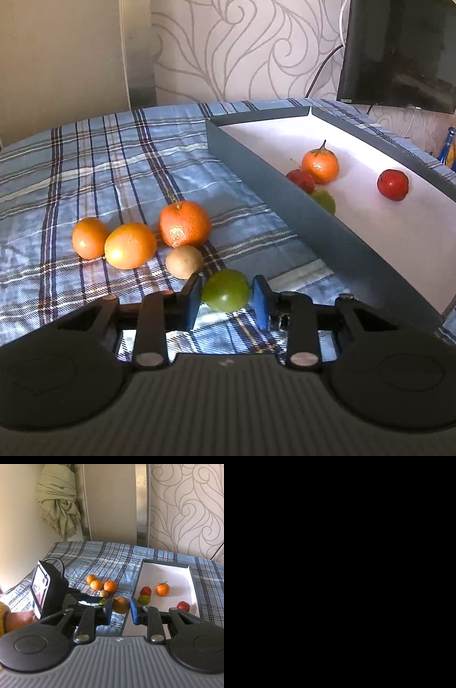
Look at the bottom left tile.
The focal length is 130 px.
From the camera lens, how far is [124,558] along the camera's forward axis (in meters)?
0.517

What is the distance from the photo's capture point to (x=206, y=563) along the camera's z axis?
0.430 meters

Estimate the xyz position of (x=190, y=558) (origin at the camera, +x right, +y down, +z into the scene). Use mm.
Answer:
(335, -74, 473)

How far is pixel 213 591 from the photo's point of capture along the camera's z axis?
0.324 metres

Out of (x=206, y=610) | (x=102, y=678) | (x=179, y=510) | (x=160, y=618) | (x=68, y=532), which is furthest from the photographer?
(x=68, y=532)

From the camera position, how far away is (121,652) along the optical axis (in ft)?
0.158

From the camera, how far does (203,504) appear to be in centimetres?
41.9

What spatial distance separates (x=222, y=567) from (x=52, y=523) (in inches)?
33.15

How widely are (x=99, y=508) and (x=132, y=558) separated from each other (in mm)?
338

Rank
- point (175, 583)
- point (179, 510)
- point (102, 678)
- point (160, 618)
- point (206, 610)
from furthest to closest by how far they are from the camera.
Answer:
point (179, 510), point (175, 583), point (206, 610), point (160, 618), point (102, 678)

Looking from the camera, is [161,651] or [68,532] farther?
[68,532]

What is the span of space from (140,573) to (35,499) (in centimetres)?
66.4

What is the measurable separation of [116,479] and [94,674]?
26.18 inches

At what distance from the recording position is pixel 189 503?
0.451 meters

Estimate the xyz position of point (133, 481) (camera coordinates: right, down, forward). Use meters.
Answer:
(0.093, -0.427, 0.459)

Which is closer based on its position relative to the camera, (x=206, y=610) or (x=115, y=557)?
(x=206, y=610)

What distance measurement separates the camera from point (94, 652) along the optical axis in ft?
0.157

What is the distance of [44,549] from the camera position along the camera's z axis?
653 mm

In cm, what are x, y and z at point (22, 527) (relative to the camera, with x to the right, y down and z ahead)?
(-46.5, -24.0, 50.2)

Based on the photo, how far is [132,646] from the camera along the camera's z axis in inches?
2.03

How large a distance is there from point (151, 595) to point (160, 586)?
3.6 centimetres

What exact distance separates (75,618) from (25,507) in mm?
690

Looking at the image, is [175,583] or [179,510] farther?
[179,510]
